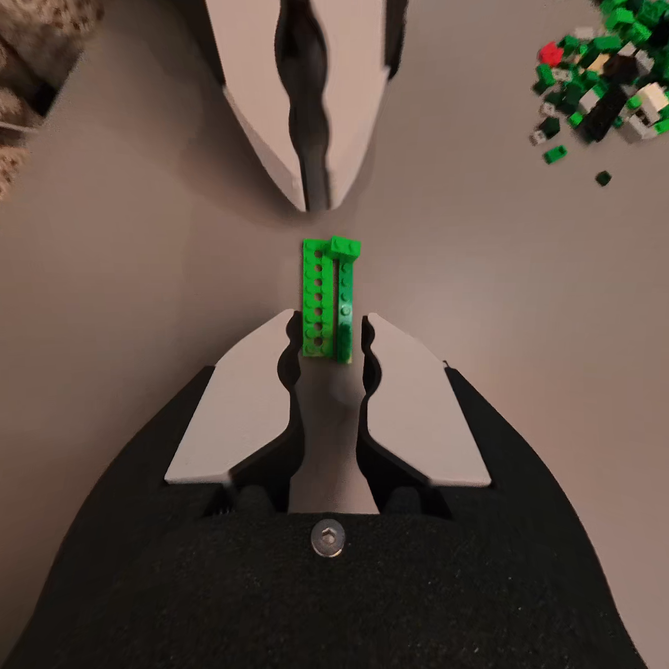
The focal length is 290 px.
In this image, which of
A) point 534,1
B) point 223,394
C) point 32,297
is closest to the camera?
point 223,394

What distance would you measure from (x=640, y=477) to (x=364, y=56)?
0.278 m

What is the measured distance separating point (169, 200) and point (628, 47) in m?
0.347

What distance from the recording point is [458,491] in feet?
0.199

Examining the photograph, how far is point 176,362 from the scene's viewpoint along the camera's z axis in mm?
140

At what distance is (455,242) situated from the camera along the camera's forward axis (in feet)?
0.594

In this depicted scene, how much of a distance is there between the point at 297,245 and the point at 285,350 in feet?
0.270

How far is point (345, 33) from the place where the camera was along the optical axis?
107mm

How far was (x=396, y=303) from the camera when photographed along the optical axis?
0.168 meters

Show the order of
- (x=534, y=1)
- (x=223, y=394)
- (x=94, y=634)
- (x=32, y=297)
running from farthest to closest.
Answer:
(x=534, y=1), (x=32, y=297), (x=223, y=394), (x=94, y=634)

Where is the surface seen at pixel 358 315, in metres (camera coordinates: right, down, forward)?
(0.013, -0.010, 0.162)

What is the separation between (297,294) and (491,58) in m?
0.219

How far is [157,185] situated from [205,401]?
13.0 cm

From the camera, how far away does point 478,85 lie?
200 mm

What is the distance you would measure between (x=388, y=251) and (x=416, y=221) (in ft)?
0.091

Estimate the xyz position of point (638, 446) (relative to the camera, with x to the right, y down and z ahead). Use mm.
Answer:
(195, 72, 188)

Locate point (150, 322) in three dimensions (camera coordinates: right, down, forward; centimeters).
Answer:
(-9.0, -0.6, 14.0)

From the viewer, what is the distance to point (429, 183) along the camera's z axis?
183 mm

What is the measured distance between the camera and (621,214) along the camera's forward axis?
0.211 meters

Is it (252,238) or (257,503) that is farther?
(252,238)

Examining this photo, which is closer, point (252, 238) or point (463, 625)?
point (463, 625)

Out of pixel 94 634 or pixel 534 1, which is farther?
pixel 534 1

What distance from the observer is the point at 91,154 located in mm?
144
